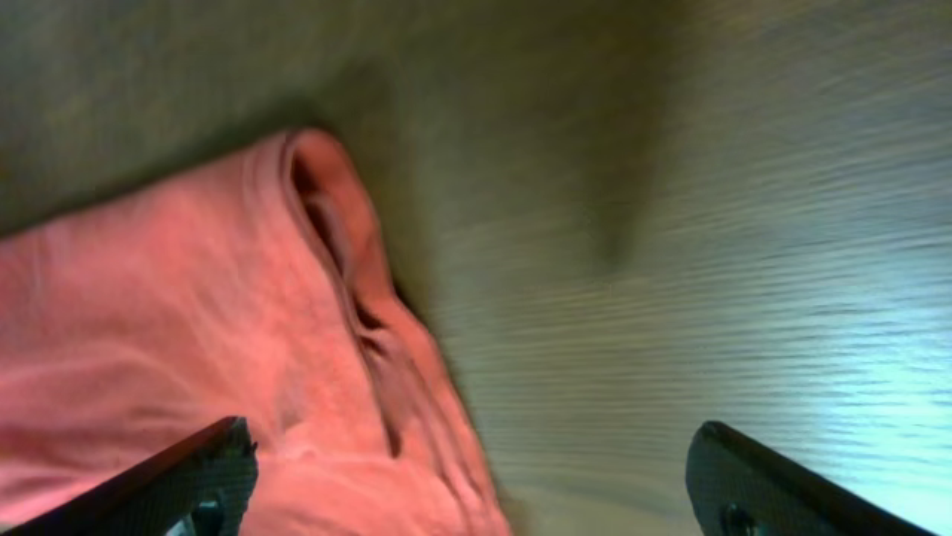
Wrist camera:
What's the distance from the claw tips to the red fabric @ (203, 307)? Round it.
Around 14 cm.

